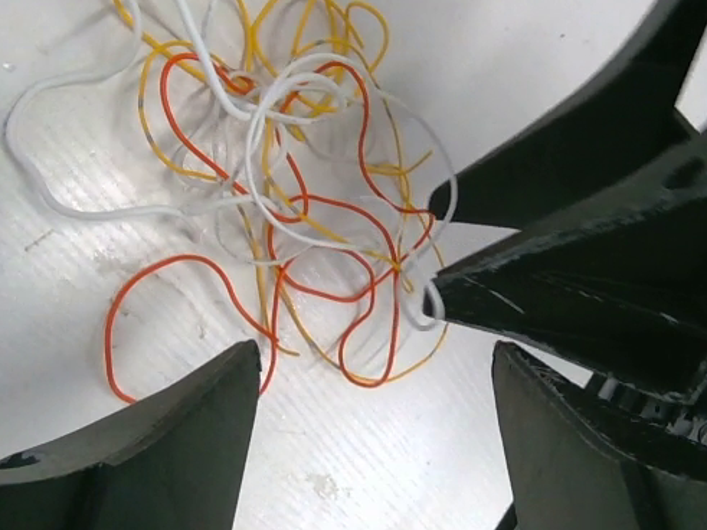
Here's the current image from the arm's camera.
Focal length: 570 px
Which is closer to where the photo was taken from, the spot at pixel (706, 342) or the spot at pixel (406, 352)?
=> The spot at pixel (706, 342) is nearer the lens.
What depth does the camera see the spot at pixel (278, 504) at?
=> 23.8 centimetres, roughly.
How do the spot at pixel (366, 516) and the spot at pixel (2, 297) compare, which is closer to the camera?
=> The spot at pixel (2, 297).
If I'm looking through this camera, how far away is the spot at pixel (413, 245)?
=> Estimated at 27.4 centimetres.
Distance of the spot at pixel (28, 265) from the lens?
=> Somewhere near 18.6 centimetres.
